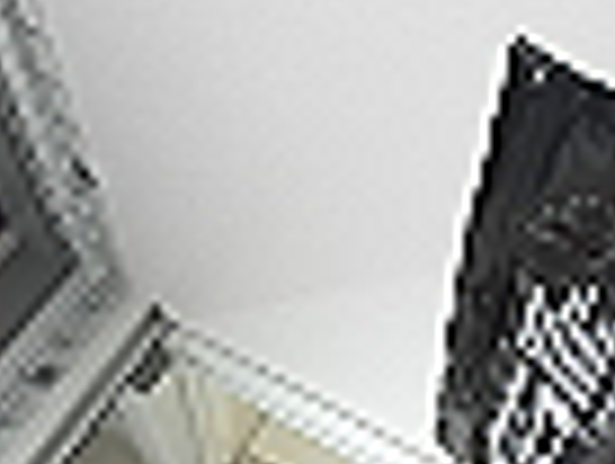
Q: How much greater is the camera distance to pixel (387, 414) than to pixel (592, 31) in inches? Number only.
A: 32.1
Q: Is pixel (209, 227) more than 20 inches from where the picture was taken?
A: Yes
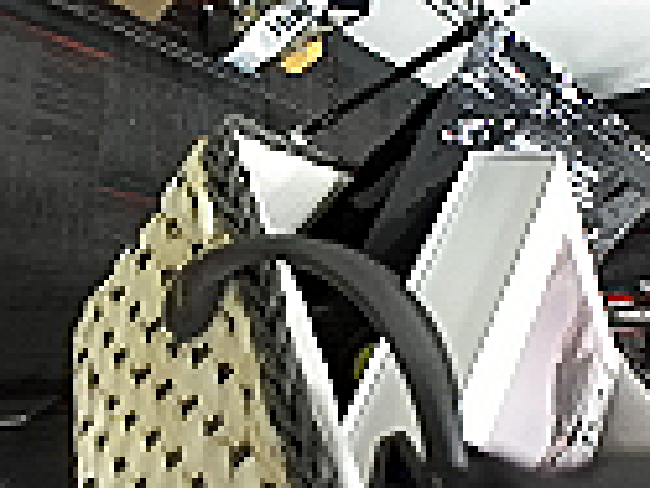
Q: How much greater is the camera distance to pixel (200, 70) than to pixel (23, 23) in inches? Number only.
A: 10.6
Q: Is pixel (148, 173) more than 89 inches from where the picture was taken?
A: No
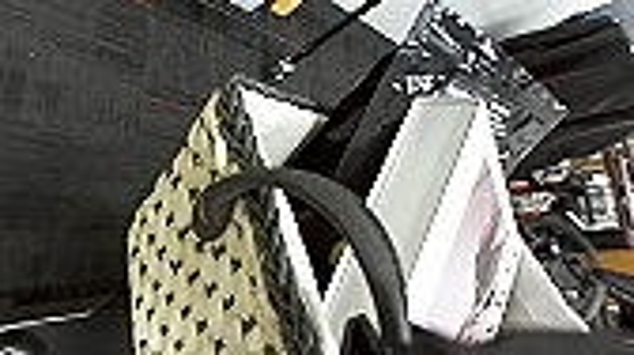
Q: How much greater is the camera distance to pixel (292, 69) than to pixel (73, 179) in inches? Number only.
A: 23.0
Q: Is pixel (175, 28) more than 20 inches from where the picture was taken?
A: Yes
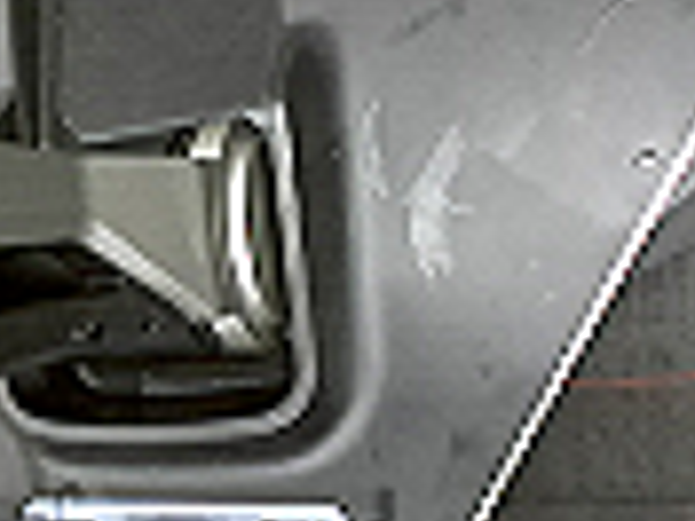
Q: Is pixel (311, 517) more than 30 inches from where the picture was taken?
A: No
